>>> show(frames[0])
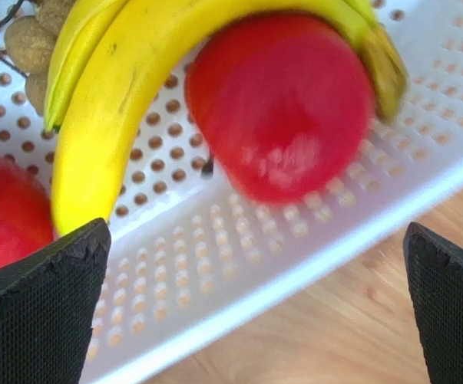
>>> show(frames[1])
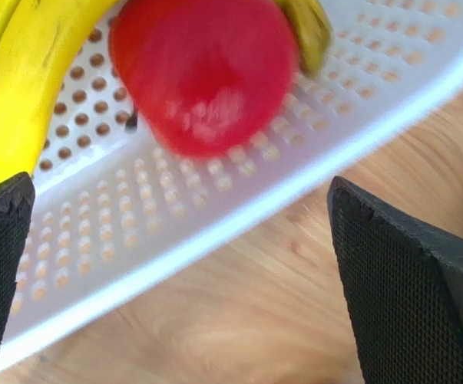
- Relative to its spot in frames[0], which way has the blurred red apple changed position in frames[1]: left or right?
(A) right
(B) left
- B
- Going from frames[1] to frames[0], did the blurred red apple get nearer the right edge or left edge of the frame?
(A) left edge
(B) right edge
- B
